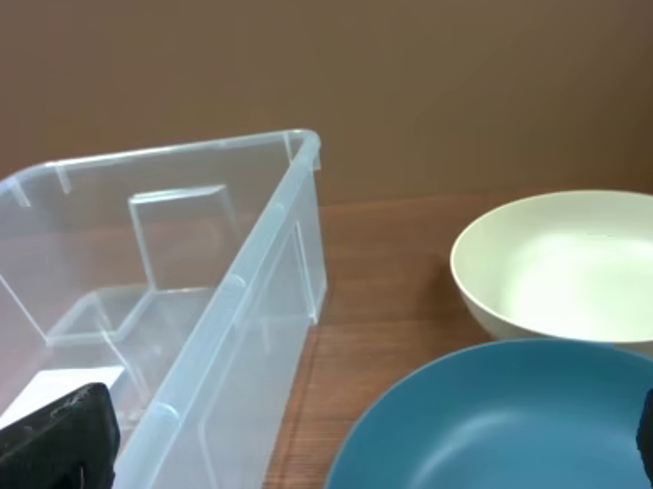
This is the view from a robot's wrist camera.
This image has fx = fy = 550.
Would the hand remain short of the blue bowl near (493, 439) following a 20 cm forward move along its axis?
No.
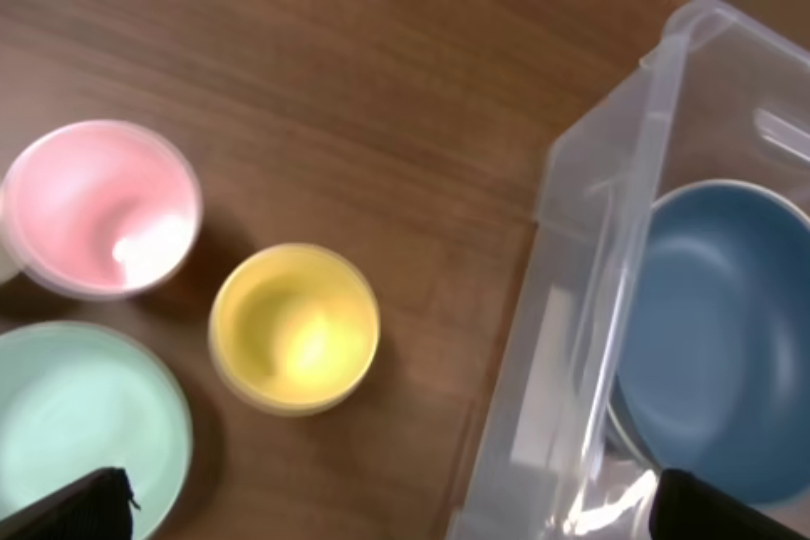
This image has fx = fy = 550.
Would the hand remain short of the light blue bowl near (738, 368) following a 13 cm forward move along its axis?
Yes.
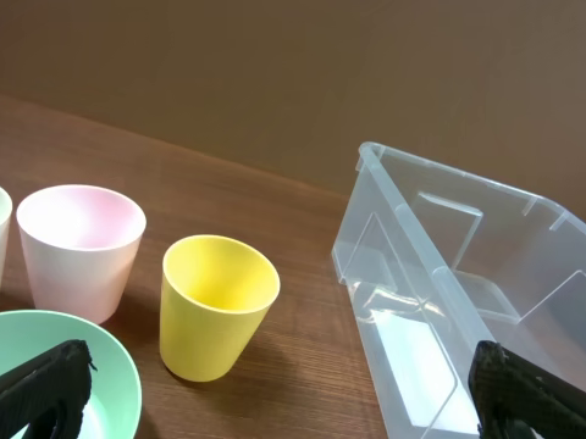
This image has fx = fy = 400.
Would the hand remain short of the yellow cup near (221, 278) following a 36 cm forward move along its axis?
No.
